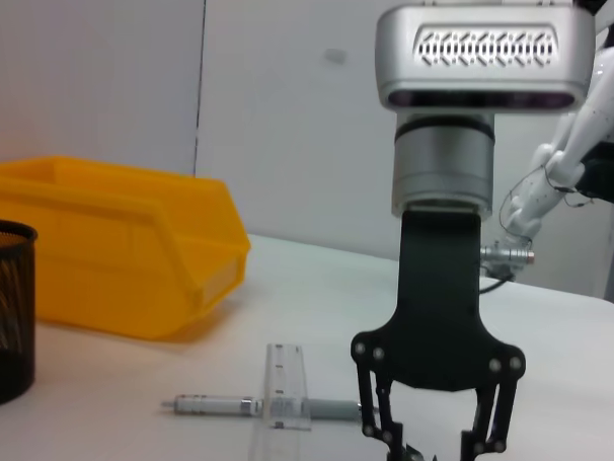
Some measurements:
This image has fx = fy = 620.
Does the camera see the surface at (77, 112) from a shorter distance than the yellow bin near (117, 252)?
No
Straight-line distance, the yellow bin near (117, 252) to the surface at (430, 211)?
Around 29.5 cm
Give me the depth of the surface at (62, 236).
Around 50.0 cm
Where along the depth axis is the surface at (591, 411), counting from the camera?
Around 48.4 cm
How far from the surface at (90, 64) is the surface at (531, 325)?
Around 55.1 cm
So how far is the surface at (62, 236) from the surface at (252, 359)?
Around 18.3 cm
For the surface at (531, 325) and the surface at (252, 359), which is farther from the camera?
The surface at (531, 325)
